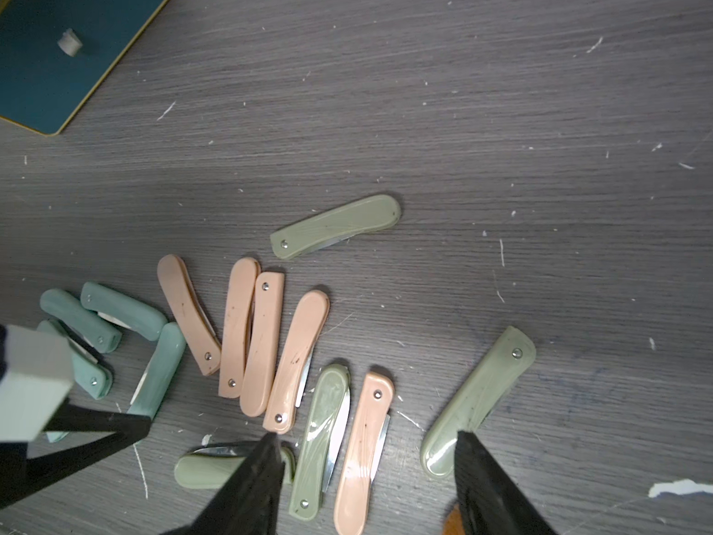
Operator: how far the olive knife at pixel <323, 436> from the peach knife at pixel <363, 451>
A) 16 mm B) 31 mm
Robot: B)
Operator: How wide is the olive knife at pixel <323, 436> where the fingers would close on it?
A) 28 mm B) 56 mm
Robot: A)
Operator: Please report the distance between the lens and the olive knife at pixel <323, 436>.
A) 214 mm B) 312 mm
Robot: A)
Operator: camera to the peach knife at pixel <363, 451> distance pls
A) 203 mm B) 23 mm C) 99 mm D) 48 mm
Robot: A)
